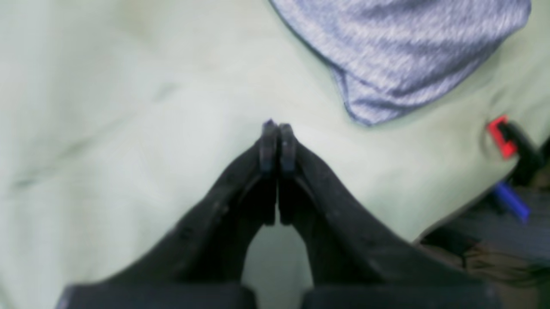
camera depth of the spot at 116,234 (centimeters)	19.8
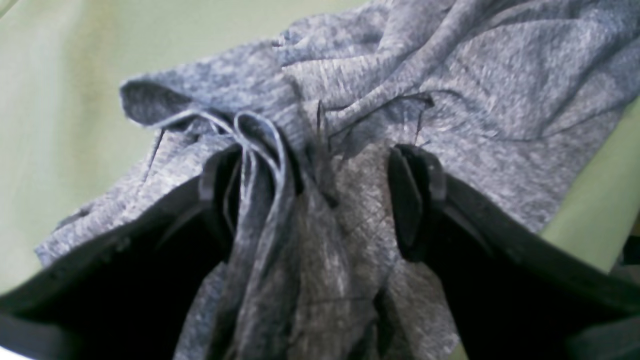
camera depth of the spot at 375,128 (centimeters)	13.7
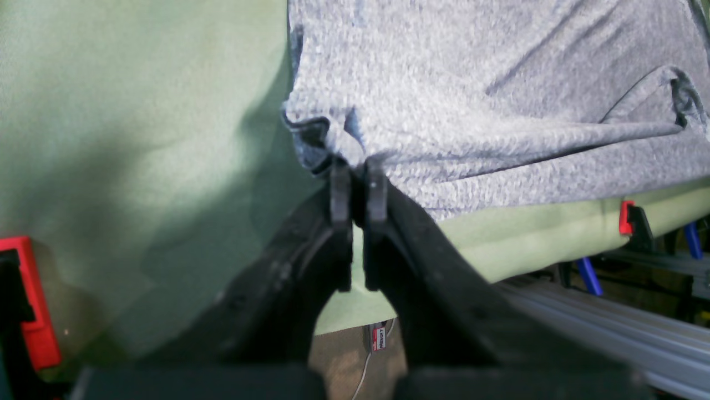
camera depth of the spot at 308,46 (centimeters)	15.1
